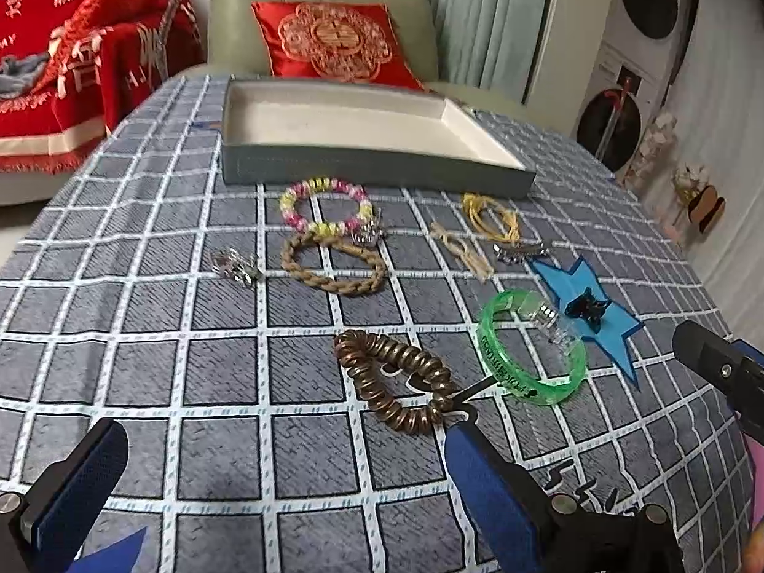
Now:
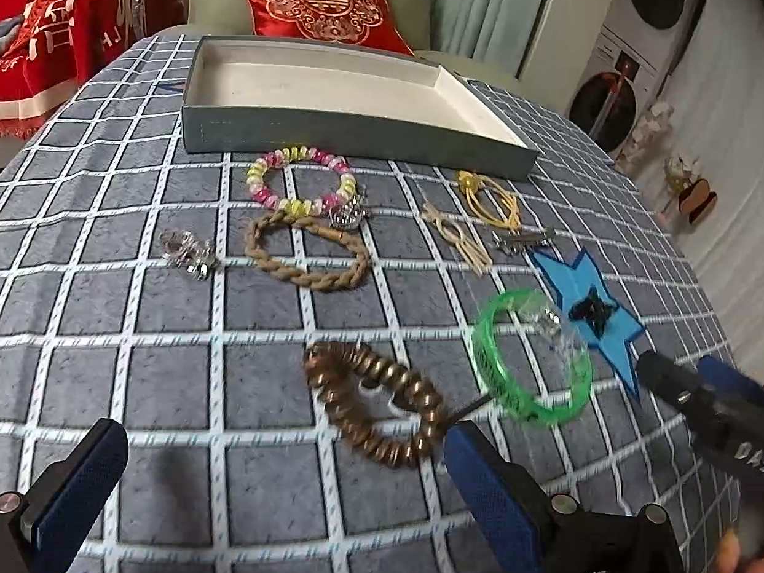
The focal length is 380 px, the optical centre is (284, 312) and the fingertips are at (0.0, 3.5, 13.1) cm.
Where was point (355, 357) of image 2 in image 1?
[376, 344]
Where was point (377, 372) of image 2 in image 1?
[395, 355]
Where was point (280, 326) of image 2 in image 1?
[314, 323]
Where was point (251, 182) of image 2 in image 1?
[283, 209]
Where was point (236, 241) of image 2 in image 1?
[274, 257]
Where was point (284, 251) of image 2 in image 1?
[314, 265]
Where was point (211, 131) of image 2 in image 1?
[247, 166]
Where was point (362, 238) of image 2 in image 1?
[380, 253]
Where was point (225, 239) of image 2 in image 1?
[264, 256]
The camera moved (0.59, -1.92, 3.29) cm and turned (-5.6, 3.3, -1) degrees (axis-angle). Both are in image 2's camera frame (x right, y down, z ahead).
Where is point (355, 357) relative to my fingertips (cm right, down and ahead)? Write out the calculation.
Same point in image 1: (376, 344)
Lens distortion: small
Corrected for the turn = (376, 344) rotated by (5.6, -3.3, 1) degrees = (353, 308)
Shift in y = 308 - 357 = -49 px
Pixels from centre = 308 - 312 = -4 px
Depth = (focal length × move down - pixels from centre × move ahead) / shift = (380 × (-1.92) - (-4) × 3.29) / (-49) = (-729.6 - (-13.16)) / (-49) = -716.44 / (-49) = 14.6 cm
Right of the camera = (x - centre x) × depth / focal length = (355 - 284) × 14.6 / 380 = 2.7 cm
Down from the camera = (y - centre y) × depth / focal length = (357 - 312) × 14.6 / 380 = 1.7 cm
From the fingertips = (right, down, depth) - fingertips = (2.7, 1.7, 14.6) - (0.0, 3.5, 13.1) = (2.7, -1.8, 1.5) cm
Between the fingers? no
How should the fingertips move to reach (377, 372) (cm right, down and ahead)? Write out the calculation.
Same point in image 1: (395, 355)
Lens distortion: small
Corrected for the turn = (395, 355) rotated by (5.6, -3.3, 1) degrees = (371, 319)
Shift in y = 319 - 372 = -53 px
Pixels from centre = 319 - 312 = 7 px
Depth = (focal length × move down - pixels from centre × move ahead) / shift = (380 × (-1.92) - 7 × 3.29) / (-53) = (-729.6 - 23.03) / (-53) = -752.63 / (-53) = 14.2 cm
Right of the camera = (x - centre x) × depth / focal length = (377 - 284) × 14.2 / 380 = 3.5 cm
Down from the camera = (y - centre y) × depth / focal length = (372 - 312) × 14.2 / 380 = 2.2 cm
From the fingertips = (right, down, depth) - fingertips = (3.5, 2.2, 14.2) - (0.0, 3.5, 13.1) = (3.5, -1.3, 1.1) cm
Between the fingers? maybe
